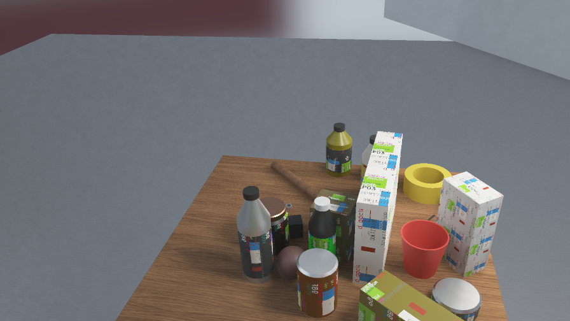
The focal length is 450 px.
How far does the ball near <288, 262> lie from the point of view of this shot?
A: 61 cm
B: 88 cm
B
What is the distance between the can near <457, 297> and the box near <468, 221>, measured point to point?
A: 14 cm
B: 7 cm
A
Give an estimate of the distance between the block near <295, 227> and the ball near <288, 262>.
A: 7 cm
B: 14 cm
B
Which object, the can near <457, 297> or the surface at <413, 238>, has more distance to the camera?
A: the can near <457, 297>
B: the surface at <413, 238>
B
How far away does the surface at <327, 274> sit from the point where this was shot?
A: 78 cm
B: 19 cm
C: 158 cm
D: 38 cm
A
